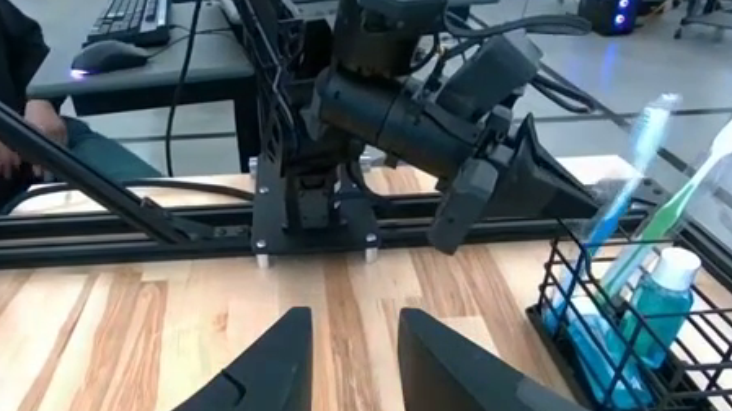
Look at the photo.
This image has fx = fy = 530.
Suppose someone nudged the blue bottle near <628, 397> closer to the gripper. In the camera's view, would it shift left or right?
Left.
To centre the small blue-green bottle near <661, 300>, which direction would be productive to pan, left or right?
Right.
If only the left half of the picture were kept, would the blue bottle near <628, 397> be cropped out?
Yes.
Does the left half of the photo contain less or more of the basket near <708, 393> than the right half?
Less.
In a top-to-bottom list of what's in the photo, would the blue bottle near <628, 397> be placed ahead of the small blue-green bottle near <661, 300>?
No.
